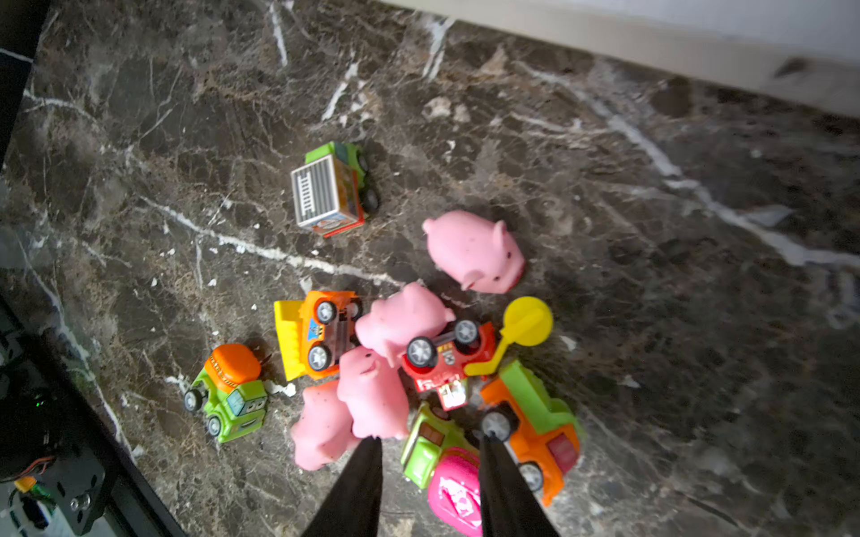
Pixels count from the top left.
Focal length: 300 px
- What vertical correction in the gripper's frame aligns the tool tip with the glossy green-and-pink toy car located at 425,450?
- down 1.5 inches
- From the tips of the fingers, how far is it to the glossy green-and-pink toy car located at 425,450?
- 1.8 inches
